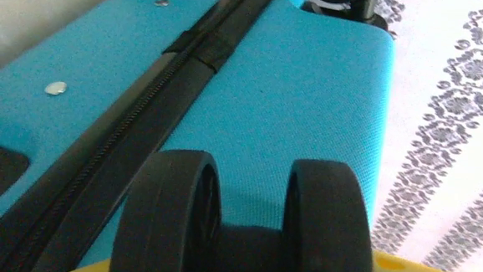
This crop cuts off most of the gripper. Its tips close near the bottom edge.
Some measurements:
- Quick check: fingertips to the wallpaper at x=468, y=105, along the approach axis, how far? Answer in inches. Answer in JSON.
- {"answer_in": 13.1}
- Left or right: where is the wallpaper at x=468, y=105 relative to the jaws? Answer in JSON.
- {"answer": "right"}
